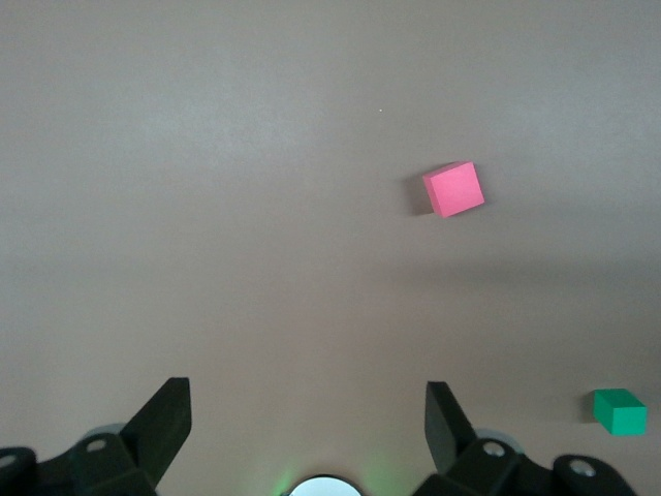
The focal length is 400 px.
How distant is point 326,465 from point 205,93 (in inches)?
26.07

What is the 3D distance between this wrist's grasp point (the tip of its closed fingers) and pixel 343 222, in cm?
47.1

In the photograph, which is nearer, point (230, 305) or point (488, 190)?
point (488, 190)

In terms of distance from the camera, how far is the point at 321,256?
636 millimetres

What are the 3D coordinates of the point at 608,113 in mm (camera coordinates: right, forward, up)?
(392, 564, 198)

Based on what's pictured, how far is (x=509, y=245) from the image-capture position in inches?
24.23

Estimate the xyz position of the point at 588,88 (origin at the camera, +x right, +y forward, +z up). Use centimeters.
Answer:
(35.9, 55.9, 23.1)

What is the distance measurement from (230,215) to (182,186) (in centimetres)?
8.7

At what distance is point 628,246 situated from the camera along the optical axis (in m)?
0.606

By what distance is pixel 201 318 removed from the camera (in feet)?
2.206

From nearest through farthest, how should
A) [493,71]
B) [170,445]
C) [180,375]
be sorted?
[170,445] → [493,71] → [180,375]

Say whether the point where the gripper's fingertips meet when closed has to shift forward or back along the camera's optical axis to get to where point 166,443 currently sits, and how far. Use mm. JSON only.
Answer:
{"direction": "back", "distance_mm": 34}

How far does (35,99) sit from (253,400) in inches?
23.31

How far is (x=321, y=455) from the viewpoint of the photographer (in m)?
0.721

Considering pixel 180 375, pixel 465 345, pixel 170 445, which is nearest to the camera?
pixel 170 445

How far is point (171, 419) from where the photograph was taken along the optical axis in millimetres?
134

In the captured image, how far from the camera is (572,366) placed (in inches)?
25.81

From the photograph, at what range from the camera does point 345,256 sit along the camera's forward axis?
0.634 meters

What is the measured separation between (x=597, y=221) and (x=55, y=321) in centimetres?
90.2

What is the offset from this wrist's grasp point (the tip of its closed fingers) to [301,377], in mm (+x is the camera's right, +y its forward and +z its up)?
(-46, 523, -153)

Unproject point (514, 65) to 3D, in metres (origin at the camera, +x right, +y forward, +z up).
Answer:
(0.254, 0.557, 0.262)

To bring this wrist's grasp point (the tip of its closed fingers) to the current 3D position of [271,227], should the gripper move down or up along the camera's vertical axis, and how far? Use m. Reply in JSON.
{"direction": "up", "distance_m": 0.101}

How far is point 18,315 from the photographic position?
69.0cm

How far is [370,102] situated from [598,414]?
2.058ft

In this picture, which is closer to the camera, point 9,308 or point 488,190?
point 488,190

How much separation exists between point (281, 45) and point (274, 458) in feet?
2.266

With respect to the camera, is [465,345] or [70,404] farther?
[70,404]
